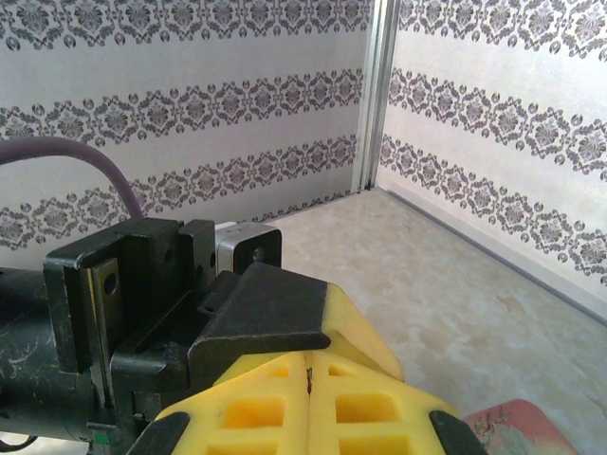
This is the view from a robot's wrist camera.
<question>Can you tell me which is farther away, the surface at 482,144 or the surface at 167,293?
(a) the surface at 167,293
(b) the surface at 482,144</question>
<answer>(b)</answer>
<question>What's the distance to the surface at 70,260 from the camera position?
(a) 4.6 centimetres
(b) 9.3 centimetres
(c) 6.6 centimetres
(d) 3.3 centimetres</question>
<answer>(b)</answer>
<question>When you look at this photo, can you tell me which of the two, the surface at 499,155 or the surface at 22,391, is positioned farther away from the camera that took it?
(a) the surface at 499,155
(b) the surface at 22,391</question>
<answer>(a)</answer>
